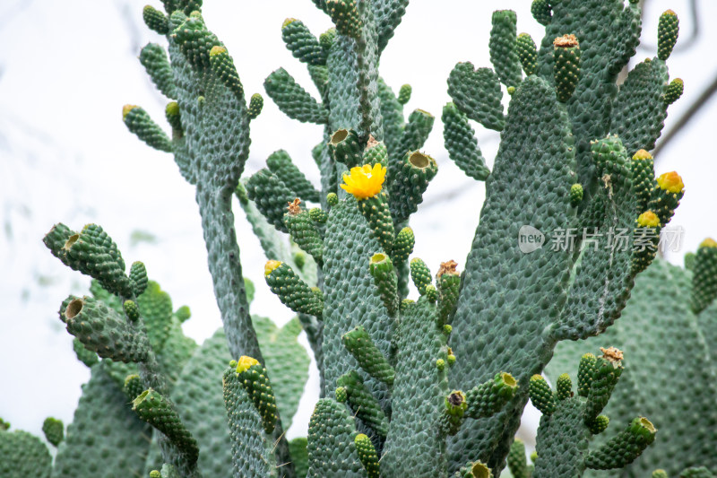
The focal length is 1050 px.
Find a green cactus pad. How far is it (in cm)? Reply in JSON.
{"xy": [503, 256], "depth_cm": 77.5}
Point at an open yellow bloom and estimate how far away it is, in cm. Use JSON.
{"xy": [365, 180], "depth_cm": 71.2}
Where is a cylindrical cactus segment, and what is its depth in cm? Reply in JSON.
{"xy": [105, 331], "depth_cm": 73.5}
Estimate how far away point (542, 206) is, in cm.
76.3
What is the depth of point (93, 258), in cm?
75.0
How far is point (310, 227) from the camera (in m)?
0.782
